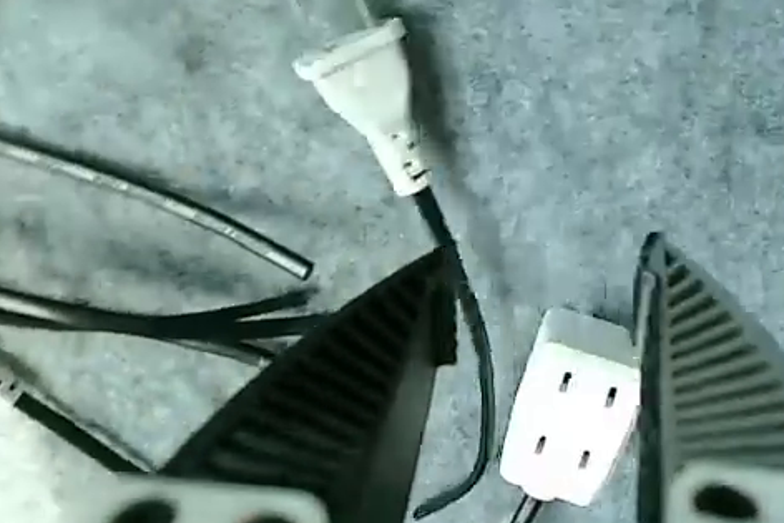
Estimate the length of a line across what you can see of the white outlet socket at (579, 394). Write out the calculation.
Real size ≈ 5.2 cm
Opposite edges: (545, 500), (604, 322)
Apparent size = √((604 − 545)² + (500 − 322)²) = 188 px
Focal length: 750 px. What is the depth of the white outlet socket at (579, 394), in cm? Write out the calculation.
Distance from the camera = focal length × real size ÷ apparent size = 750 × 5.2 ÷ 188 = 20.7 cm
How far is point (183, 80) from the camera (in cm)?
17.4
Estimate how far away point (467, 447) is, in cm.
22.2
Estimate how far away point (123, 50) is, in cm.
17.1
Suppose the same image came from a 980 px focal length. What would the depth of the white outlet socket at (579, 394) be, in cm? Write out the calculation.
Distance from the camera = focal length × real size ÷ apparent size = 980 × 5.2 ÷ 188 = 27.1 cm
